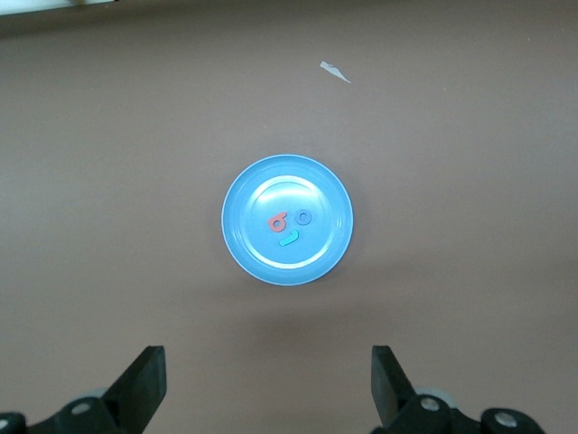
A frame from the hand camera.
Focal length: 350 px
I need the width of the blue plate at x=287, y=212. Answer: 19.7 cm
Tell me the distance from the viewpoint to the blue plate at x=287, y=212. Answer: 54.2 cm
